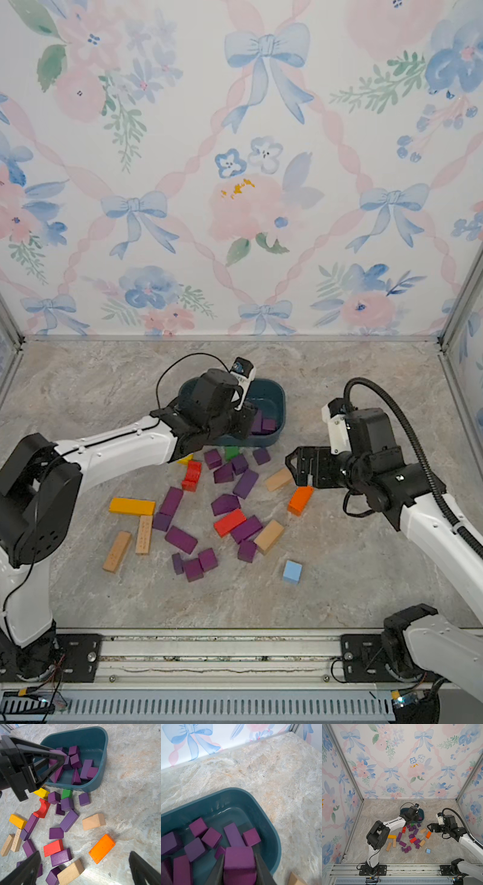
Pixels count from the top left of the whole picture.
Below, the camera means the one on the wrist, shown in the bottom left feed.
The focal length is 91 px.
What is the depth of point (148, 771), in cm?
23.8
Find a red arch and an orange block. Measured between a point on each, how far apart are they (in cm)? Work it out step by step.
Red arch: pixel (42, 808), depth ≈ 32.7 cm
Orange block: pixel (101, 848), depth ≈ 21.4 cm
Difference across the image ≈ 21.3 cm
Depth difference = 32.7 − 21.4 = 11.3 cm
Total distance = √(difference across the image² + depth difference²) = √(21.3² + 11.3²) = 24.1 cm
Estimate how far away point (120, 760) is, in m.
0.273
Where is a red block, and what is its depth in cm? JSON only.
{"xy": [53, 848], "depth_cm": 27.5}
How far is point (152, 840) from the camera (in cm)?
20.5
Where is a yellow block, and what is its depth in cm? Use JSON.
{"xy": [41, 793], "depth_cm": 33.7}
